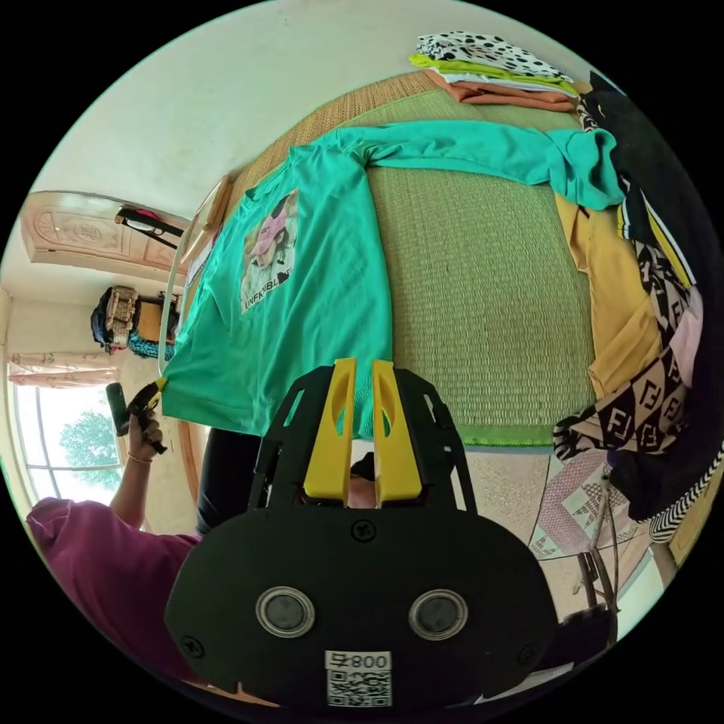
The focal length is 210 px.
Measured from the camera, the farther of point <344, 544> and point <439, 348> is point <439, 348>.
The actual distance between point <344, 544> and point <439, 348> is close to 21.0 cm.
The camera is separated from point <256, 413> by 37.2 cm.
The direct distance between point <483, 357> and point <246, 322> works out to 45.3 cm.
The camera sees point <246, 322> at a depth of 42.5 cm.
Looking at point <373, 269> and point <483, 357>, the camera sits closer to point <483, 357>.
